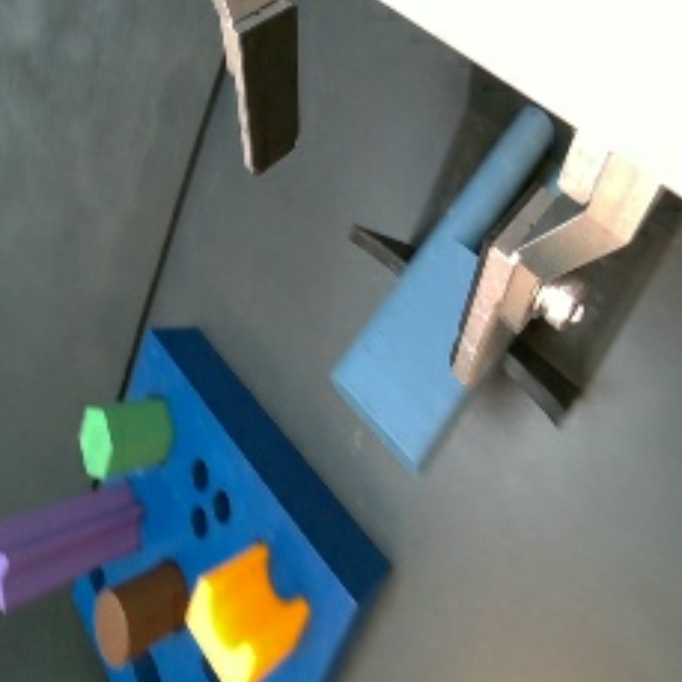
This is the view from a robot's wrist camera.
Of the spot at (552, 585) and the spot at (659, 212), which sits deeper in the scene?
Between the spot at (552, 585) and the spot at (659, 212), the one lying at greater depth is the spot at (552, 585).

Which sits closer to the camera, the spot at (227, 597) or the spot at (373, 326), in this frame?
Comparing how far the spot at (227, 597) and the spot at (373, 326) are from the camera, the nearer is the spot at (373, 326).

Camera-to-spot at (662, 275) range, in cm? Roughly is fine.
The distance from the camera to the spot at (662, 275) is 23 cm.

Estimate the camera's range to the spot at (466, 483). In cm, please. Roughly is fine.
Measured from the camera, the spot at (466, 483) is 29 cm away.

